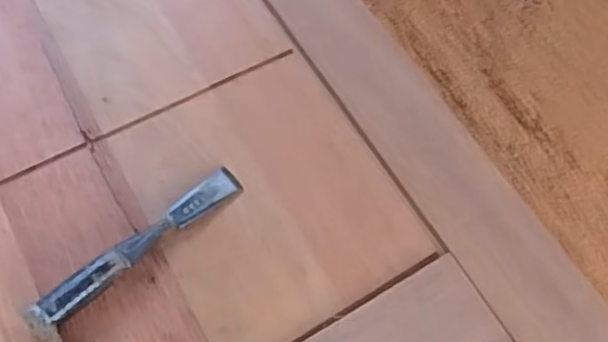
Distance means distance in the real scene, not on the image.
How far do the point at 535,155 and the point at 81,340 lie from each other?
1.779 ft

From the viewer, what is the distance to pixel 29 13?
2.431 feet

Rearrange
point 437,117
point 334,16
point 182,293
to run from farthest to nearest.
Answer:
point 334,16, point 437,117, point 182,293

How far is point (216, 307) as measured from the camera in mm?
620

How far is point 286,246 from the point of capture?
649mm

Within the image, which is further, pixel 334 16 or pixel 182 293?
pixel 334 16

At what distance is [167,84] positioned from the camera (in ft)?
2.353

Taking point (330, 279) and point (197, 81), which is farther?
point (197, 81)

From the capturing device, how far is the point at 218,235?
0.649 m

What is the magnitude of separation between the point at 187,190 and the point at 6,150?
20.0cm

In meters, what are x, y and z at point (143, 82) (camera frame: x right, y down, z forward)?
(-0.184, -0.102, 0.717)

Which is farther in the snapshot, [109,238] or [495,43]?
[495,43]

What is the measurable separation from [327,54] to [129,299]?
35.8 centimetres

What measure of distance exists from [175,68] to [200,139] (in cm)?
9.7

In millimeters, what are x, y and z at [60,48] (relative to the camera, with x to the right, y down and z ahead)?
(-284, -143, 726)

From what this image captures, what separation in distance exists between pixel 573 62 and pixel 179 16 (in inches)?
19.02

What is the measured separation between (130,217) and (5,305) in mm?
141

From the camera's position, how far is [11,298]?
0.615 meters

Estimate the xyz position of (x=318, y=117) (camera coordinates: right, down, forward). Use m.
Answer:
(0.016, -0.062, 0.727)

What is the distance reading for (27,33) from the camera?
0.731 m

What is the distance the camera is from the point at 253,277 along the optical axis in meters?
0.634

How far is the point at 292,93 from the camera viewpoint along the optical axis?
2.416 feet

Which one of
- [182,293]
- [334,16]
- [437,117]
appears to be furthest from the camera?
[334,16]
